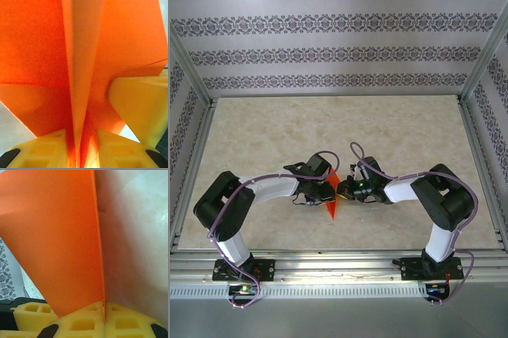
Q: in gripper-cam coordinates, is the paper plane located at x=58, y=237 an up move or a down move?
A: up
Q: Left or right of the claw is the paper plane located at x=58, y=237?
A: left
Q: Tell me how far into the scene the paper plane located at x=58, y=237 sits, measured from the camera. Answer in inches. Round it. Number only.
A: 4
